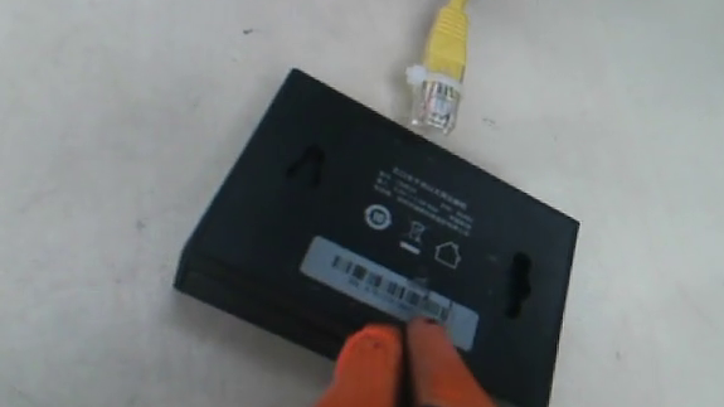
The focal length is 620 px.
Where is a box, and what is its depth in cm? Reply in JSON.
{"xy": [379, 202], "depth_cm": 13.3}
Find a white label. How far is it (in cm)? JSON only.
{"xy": [392, 289], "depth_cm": 12.5}
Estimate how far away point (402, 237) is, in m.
0.132
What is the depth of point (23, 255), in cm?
12.5
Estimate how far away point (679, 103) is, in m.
0.230
